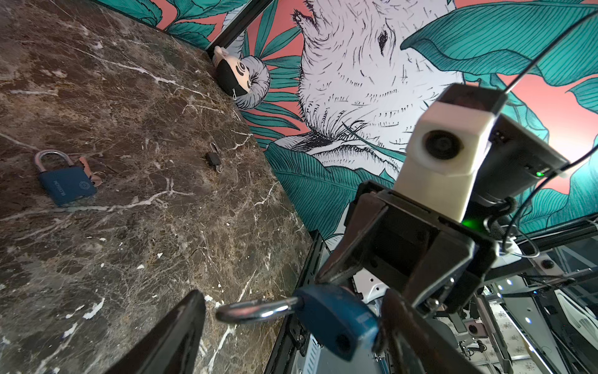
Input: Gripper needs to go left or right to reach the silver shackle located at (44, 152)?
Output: Left.
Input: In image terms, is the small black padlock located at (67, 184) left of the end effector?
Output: Yes.
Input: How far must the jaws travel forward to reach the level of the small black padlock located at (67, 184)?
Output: 0.155 m.
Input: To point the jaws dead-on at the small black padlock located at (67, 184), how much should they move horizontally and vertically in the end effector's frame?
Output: Left by 0.256 m / down by 0.025 m.
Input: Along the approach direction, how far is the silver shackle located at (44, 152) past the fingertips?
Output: 0.171 m.
